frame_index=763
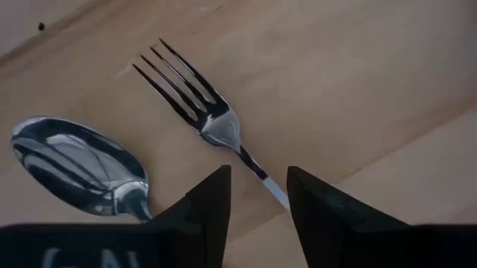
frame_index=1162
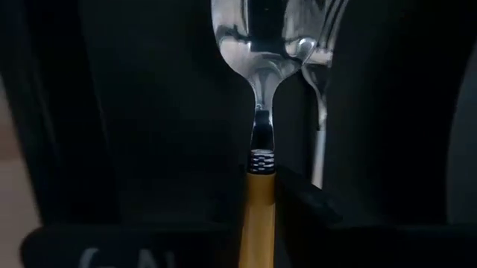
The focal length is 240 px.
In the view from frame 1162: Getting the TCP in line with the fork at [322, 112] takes 0.037 m to the right and 0.021 m up.
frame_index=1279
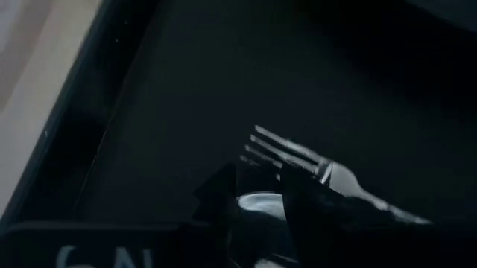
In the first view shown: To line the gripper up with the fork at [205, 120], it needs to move 0.028 m to the left.
